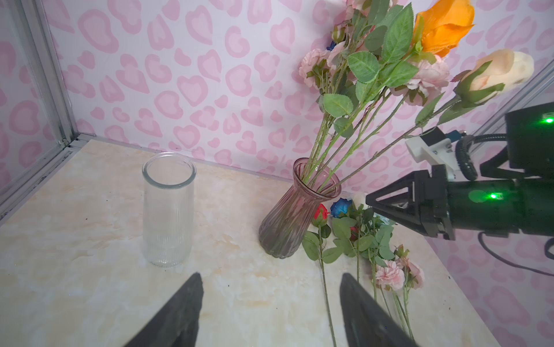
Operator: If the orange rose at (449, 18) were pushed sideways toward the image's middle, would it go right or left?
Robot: left
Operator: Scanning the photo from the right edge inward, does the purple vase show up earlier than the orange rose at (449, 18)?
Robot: no
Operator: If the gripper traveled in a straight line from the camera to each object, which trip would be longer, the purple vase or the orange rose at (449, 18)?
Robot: the purple vase
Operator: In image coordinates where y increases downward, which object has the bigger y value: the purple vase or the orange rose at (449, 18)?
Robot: the purple vase
